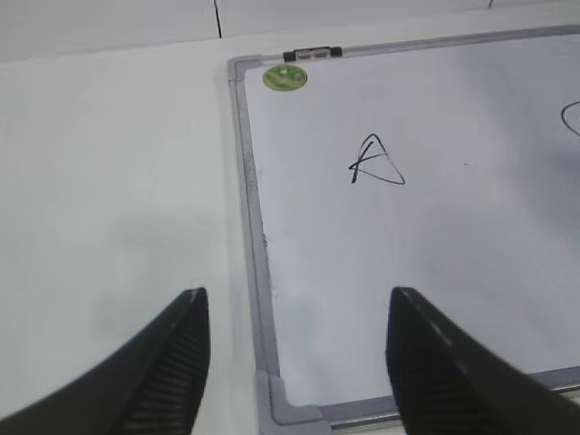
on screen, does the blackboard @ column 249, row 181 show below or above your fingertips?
above

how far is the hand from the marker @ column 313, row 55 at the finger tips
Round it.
approximately 39 cm

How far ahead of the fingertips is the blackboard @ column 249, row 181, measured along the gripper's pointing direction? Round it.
approximately 25 cm

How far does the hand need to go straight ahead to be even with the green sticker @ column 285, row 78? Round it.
approximately 35 cm

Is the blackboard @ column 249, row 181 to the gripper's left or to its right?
left

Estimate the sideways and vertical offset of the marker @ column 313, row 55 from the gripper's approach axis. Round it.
2 cm to the right / 5 cm up

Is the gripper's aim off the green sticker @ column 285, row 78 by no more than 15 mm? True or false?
false

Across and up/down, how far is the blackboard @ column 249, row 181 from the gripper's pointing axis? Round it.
4 cm to the left / 4 cm down

